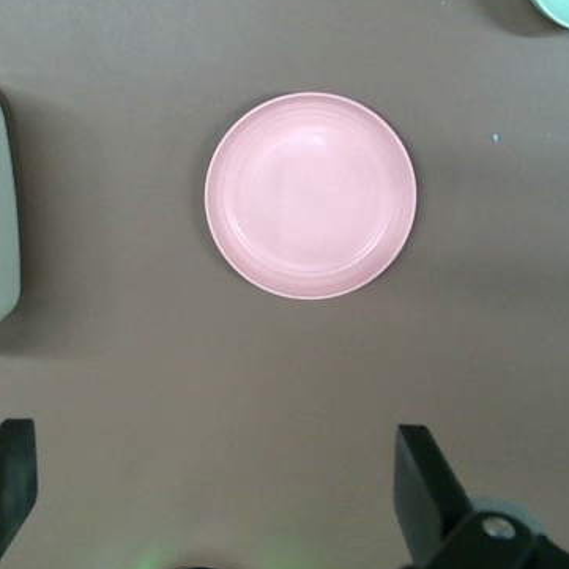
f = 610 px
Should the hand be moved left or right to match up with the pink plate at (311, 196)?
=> Right.
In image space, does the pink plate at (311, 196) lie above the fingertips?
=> Yes.
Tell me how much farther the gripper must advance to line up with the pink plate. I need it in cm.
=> Roughly 44 centimetres.
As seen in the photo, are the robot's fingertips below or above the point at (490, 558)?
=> Above.
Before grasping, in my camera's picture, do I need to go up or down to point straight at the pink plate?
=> Up.
